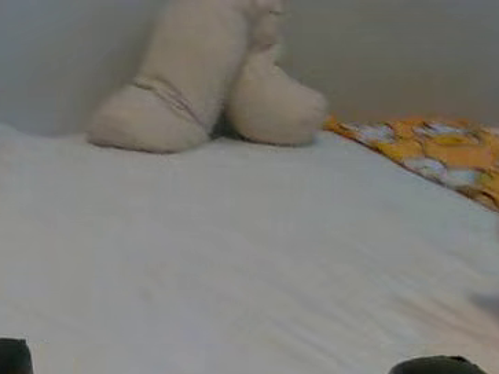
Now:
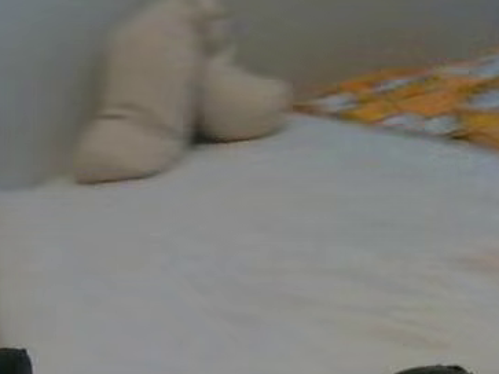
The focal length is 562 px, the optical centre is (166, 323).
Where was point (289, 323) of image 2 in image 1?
[193, 310]
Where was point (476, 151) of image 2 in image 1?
[481, 211]
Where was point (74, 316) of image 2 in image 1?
[7, 251]
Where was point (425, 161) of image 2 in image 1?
[426, 207]
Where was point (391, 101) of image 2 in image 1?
[429, 145]
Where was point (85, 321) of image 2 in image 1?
[14, 257]
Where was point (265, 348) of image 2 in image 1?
[157, 325]
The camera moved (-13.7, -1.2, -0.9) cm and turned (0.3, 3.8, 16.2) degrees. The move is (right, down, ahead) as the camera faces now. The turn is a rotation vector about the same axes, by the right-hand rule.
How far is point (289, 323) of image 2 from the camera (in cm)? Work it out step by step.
Match in image 1: (193, 310)
Lens distortion: small
Without the rotation = (193, 310) rotated by (-0.3, -3.8, -16.2) degrees = (152, 311)
Shift in x = 152 − 289 = -137 px
Pixels from centre = 152 − 166 = -14 px
Depth = (focal length × move right − pixels from centre × move ahead) / shift = (562 × (-13.7) − (-14) × (-0.9)) / (-137) = (-7699.4 − 12.6) / (-137) = -7712 / (-137) = 56.3 cm
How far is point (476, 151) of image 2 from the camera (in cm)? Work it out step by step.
Match in image 1: (481, 211)
Lens distortion: small
Without the rotation = (481, 211) rotated by (-0.3, -3.8, -16.2) degrees = (393, 142)
Shift in x = 393 − 476 = -83 px
Pixels from centre = 393 − 166 = 227 px
Depth = (focal length × move right − pixels from centre × move ahead) / shift = (562 × (-13.7) − 227 × (-0.9)) / (-83) = (-7699.4 − (-204.3)) / (-83) = -7495.1 / (-83) = 90.3 cm
